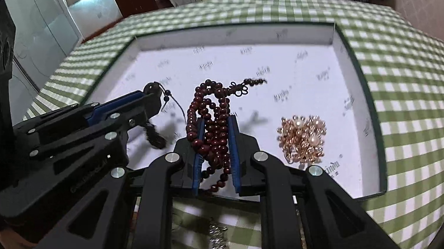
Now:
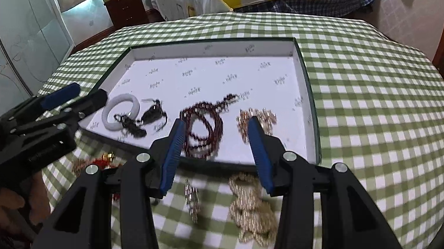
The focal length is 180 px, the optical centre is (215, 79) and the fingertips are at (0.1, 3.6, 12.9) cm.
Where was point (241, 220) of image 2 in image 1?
out of view
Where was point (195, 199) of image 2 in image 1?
[223, 238]
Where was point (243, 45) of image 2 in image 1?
[273, 30]
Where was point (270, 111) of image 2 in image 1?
[318, 118]
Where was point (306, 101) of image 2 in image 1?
[361, 103]
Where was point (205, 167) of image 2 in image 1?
[239, 203]
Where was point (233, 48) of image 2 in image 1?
[261, 34]
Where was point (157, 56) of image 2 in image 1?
[167, 46]
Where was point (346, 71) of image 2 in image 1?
[389, 65]
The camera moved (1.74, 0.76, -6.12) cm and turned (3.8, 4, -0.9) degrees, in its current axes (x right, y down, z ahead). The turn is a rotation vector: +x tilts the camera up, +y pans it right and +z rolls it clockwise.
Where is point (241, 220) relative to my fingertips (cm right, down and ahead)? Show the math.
Same point in image 1: out of view, so can't triangulate
Depth by eye ≈ 11.7 cm
Right of the camera ≈ 2.3 cm
Down from the camera ≈ 12.0 cm
From the fingertips = (right, down, depth) − fingertips = (2.3, 12.0, 11.7) − (0.1, 3.6, 12.9) = (2.2, 8.4, -1.2) cm
Between the fingers? no
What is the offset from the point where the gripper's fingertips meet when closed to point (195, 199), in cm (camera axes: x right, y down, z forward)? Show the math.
Same point in image 1: (223, 238)
Lens distortion: too large to triangulate
Depth by eye ≈ 14.5 cm
Right of the camera ≈ -1.9 cm
Down from the camera ≈ 11.6 cm
From the fingertips = (right, down, depth) − fingertips = (-1.9, 11.6, 14.5) − (0.1, 3.6, 12.9) = (-2.0, 8.0, 1.6) cm
Between the fingers? no
